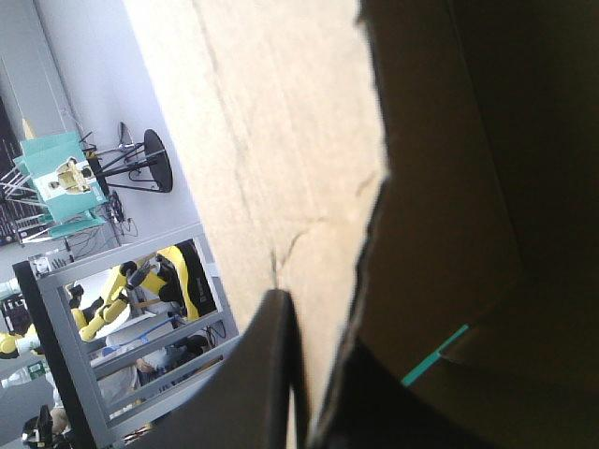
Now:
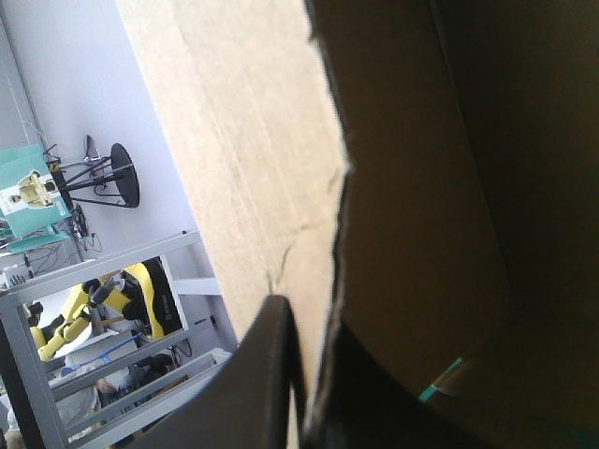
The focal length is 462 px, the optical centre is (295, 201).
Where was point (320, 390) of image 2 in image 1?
on the gripper
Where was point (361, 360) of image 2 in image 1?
on the gripper
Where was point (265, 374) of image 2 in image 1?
on the gripper
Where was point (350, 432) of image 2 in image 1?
on the gripper
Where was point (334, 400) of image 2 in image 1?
on the gripper
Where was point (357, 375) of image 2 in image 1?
on the gripper
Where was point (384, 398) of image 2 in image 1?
on the gripper
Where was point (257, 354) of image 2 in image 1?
on the gripper
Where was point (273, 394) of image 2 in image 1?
on the gripper
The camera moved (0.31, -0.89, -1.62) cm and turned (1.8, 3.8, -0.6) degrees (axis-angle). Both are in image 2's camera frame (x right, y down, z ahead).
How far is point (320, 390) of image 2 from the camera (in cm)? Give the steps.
Same point in image 1: it moves with the camera, so can't triangulate
Depth by eye ≈ 7.5 cm
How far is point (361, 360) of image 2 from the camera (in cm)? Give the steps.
Same point in image 1: it moves with the camera, so can't triangulate
Depth by eye ≈ 8.2 cm
